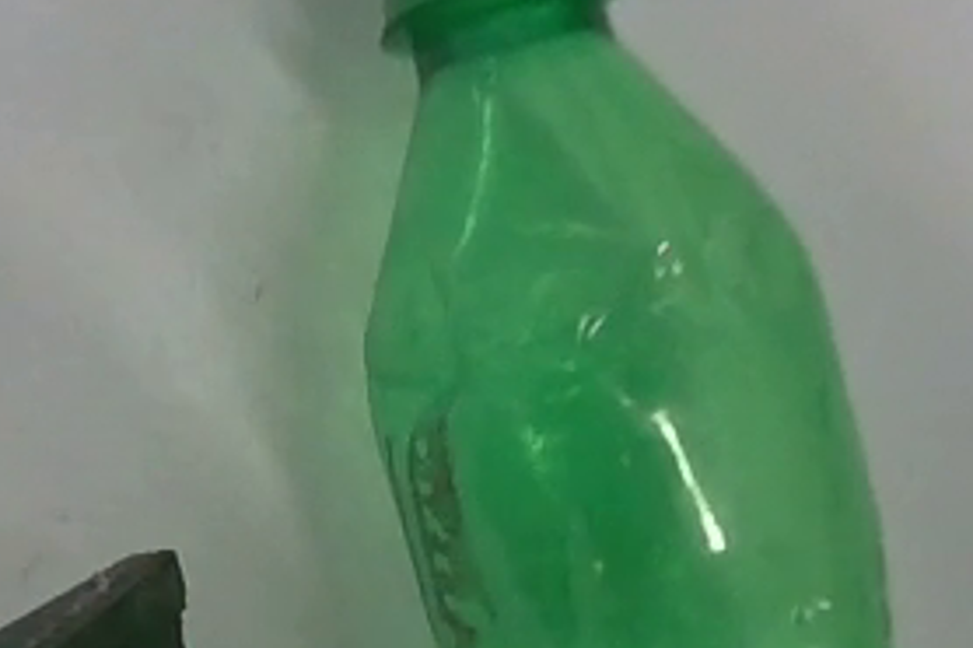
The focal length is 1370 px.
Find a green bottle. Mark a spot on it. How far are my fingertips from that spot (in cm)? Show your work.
Where the fingertips would meet: pixel (582, 586), depth ≈ 14.9 cm
Green bottle: pixel (607, 387), depth ≈ 15.5 cm
Forward = object depth − fingertip depth = 15.5 − 14.9 = 0.6 cm
Right of the fingertips ≈ 0.3 cm
Down from the fingertips ≈ -2.2 cm
Total distance = √(forward² + right² + down²) = √(0.6² + 0.3² + (-2.2)²) = 2.3 cm
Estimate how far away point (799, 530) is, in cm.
16.2
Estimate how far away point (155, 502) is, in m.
0.191
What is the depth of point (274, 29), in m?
0.194
